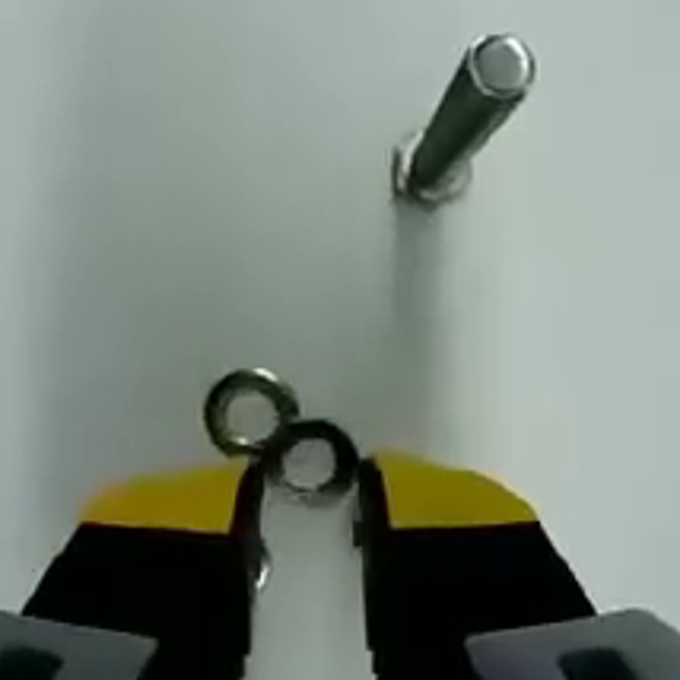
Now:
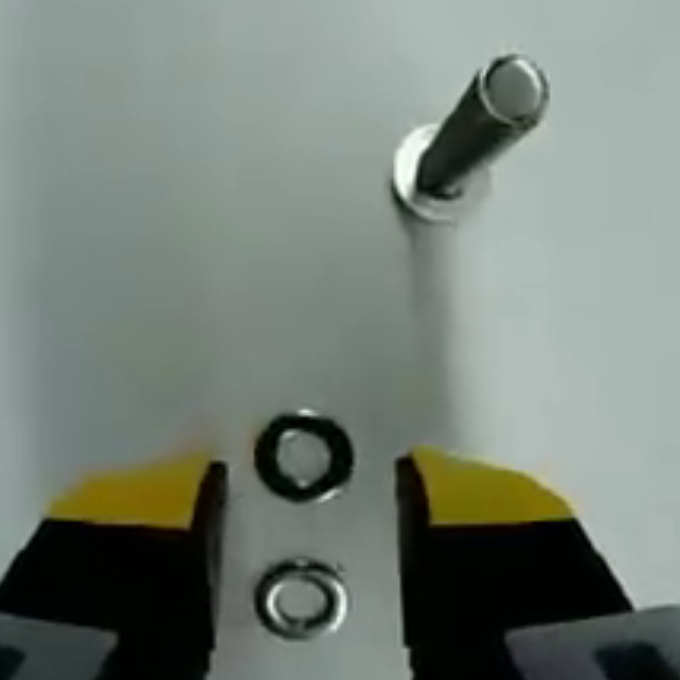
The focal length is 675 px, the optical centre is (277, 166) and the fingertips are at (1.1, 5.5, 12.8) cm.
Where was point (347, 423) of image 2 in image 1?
[308, 395]
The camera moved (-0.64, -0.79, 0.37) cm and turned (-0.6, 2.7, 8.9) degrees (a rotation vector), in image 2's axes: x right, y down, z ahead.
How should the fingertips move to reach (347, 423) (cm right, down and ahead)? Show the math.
Same point in image 1: (308, 395)
Lens distortion: too large to triangulate
Estimated depth ≈ 12.8 cm
Right of the camera ≈ 1.4 cm
Down from the camera ≈ 5.2 cm
Offset = (right, down, depth) - fingertips = (1.4, 5.2, 12.8) - (1.1, 5.5, 12.8) = (0.3, -0.3, 0.0) cm
Would closing now pinch that exact spot? yes
